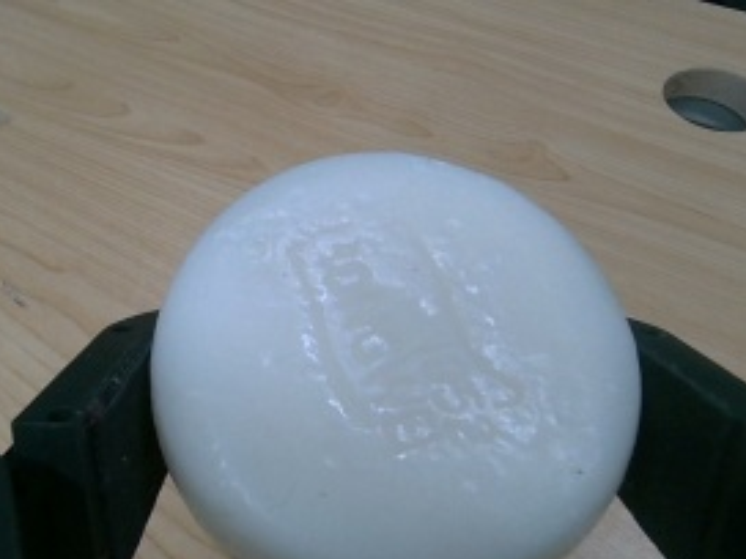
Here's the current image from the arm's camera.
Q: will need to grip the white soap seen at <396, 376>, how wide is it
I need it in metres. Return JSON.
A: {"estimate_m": 0.061}
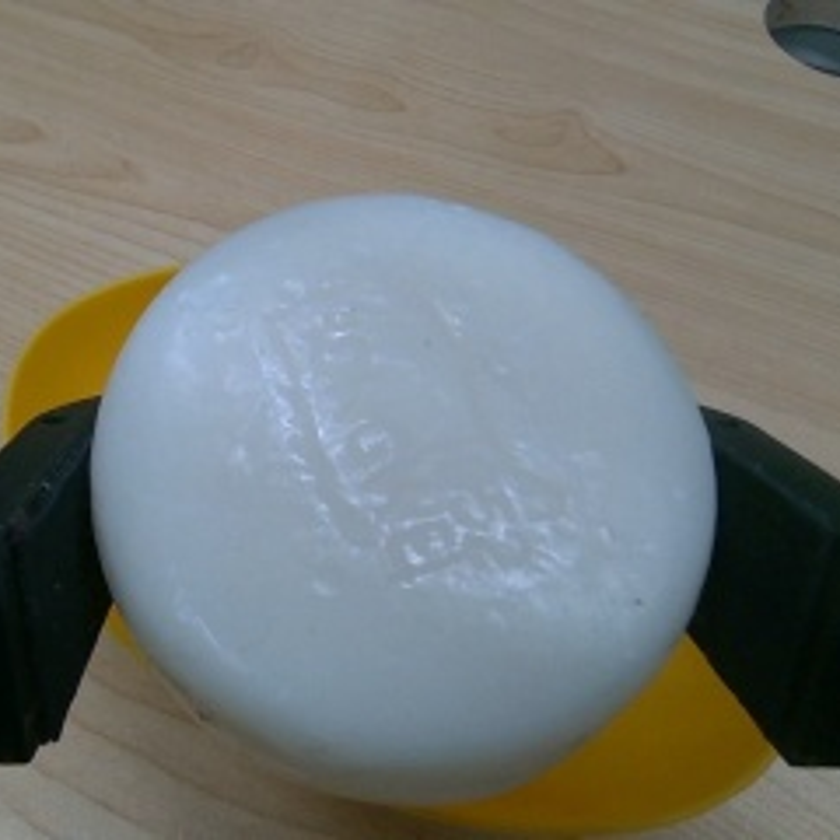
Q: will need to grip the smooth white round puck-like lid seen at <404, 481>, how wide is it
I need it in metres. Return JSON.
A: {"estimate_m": 0.061}
